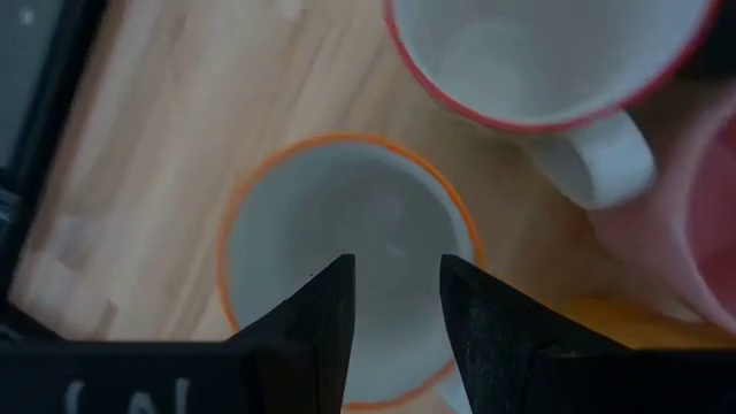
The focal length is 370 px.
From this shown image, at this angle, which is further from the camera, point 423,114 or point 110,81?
point 110,81

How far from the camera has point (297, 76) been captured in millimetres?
268

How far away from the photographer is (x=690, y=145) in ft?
0.33

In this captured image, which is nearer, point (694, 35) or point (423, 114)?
point (694, 35)

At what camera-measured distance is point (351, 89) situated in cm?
26.1

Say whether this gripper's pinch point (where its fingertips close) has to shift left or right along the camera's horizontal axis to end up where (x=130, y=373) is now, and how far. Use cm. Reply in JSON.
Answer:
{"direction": "left", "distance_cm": 3.2}

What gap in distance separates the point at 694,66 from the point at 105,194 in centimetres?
40.2

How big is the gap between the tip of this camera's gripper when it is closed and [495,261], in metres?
0.13

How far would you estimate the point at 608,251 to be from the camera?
0.19 meters

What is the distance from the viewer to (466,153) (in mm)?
238

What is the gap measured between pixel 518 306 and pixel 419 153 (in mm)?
190

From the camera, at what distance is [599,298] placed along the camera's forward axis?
0.21 metres

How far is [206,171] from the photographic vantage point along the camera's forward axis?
28.7cm

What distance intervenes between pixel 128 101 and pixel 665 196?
35.0 centimetres

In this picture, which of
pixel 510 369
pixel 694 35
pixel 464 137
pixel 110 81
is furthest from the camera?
pixel 110 81

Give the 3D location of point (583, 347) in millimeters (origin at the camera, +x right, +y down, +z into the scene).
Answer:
(33, 21, 58)

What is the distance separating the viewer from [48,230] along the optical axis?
0.32 meters

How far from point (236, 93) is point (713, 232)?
302 millimetres

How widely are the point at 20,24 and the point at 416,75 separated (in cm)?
37.3

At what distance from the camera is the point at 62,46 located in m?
0.29

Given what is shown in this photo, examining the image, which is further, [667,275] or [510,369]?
[667,275]

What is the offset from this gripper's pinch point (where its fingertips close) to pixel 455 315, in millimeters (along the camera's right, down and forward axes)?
(11, 7, -16)

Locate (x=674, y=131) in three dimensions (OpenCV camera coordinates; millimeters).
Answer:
(90, -23, 109)

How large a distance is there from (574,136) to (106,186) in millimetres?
343

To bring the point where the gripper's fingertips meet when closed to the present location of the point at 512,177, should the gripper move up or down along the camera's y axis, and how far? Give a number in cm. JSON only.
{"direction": "up", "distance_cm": 3.9}

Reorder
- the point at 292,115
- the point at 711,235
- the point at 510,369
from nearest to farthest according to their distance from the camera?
the point at 510,369 → the point at 711,235 → the point at 292,115

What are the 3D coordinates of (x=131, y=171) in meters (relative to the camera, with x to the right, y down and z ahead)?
(-0.195, -0.032, 0.301)
